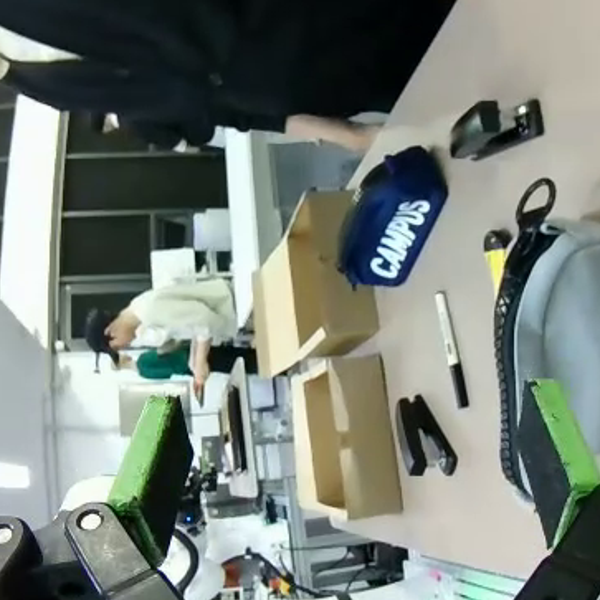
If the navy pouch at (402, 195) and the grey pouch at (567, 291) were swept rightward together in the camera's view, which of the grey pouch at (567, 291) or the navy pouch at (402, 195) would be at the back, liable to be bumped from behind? the navy pouch
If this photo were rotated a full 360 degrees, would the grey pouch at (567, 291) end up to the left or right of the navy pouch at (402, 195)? right
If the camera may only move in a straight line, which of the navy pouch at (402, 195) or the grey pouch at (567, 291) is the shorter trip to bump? the grey pouch
